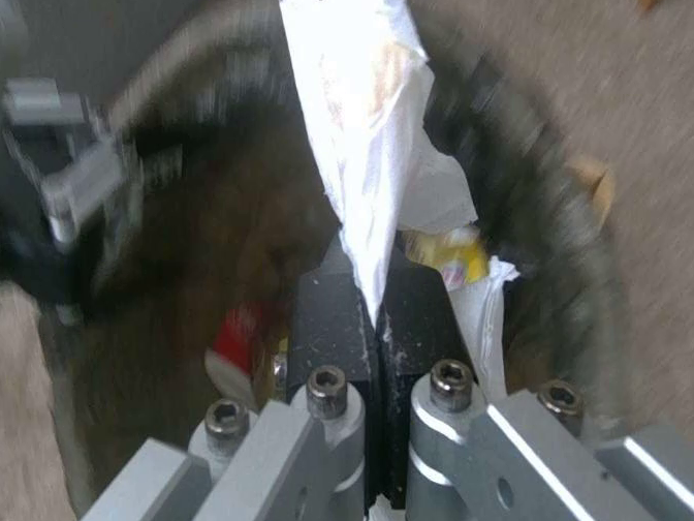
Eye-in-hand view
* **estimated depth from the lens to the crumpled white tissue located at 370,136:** 12.2 cm
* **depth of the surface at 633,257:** 51.1 cm
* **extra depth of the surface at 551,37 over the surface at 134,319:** 28.9 cm
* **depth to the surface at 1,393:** 56.3 cm
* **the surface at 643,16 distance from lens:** 60.6 cm
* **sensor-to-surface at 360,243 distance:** 12.3 cm
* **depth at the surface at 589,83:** 58.7 cm
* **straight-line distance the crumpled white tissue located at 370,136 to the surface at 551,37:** 57.6 cm
